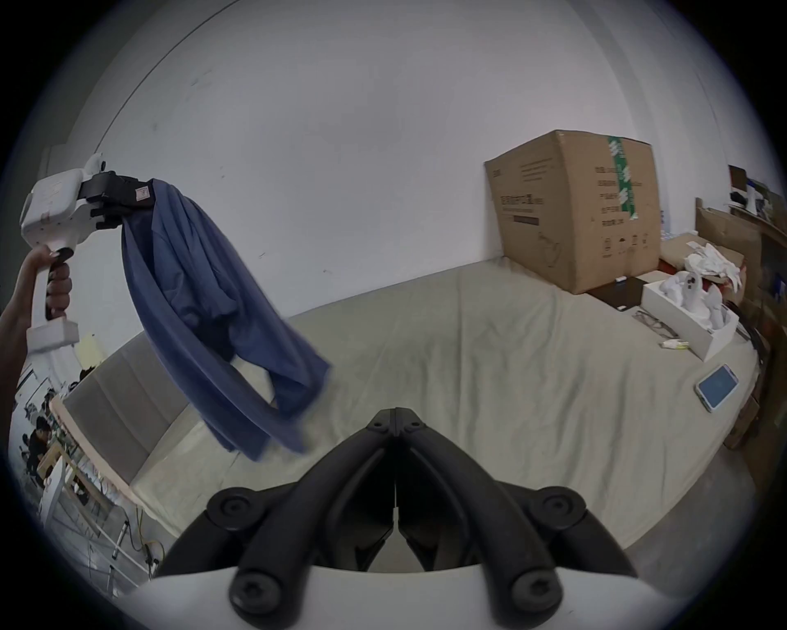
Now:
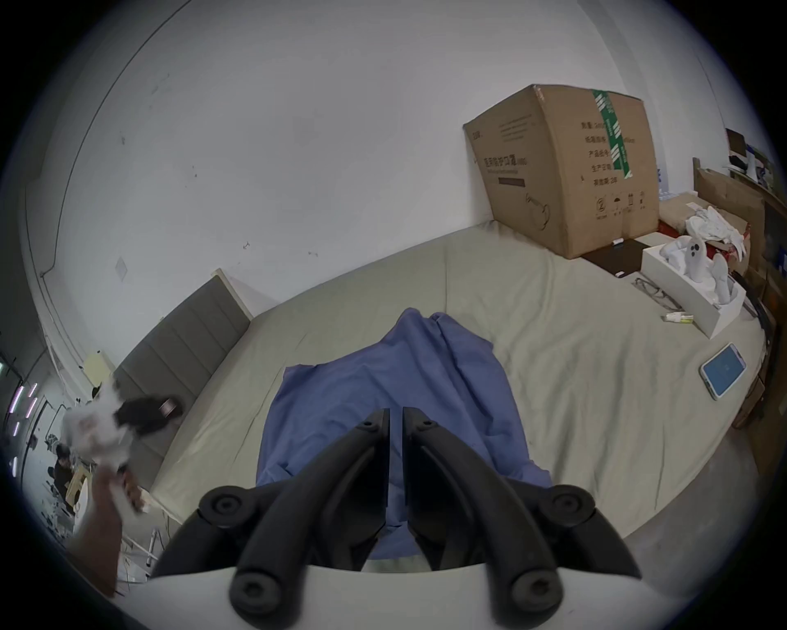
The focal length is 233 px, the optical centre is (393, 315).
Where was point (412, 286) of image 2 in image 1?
[426, 311]
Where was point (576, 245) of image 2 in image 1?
[583, 282]
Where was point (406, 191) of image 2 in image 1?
[424, 221]
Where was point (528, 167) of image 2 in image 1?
[543, 207]
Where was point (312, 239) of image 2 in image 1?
[328, 257]
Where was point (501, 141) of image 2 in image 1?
[519, 181]
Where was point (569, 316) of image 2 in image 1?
[576, 344]
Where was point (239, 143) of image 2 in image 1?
[270, 153]
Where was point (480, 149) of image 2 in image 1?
[498, 187]
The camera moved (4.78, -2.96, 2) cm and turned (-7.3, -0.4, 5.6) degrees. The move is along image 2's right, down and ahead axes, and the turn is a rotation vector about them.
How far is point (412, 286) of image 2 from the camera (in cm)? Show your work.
In image 1: (426, 311)
Lens distortion: small
With the camera's turn undone = (426, 311) rotated by (7.3, 0.4, -5.6) degrees = (426, 278)
Disparity in x = 426 − 412 = 14 px
Pixels from centre = 426 − 393 = 33 px
Depth = (focal length × move right − pixels from centre × move ahead) / disparity = (233 × 4.78 − 33 × 2) / 14 = (1113.74 − 66) / 14 = 1047.74 / 14 = 74.8 cm
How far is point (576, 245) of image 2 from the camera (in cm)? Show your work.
In image 1: (583, 282)
Lens distortion: too large to triangulate
Depth ≈ 51.4 cm
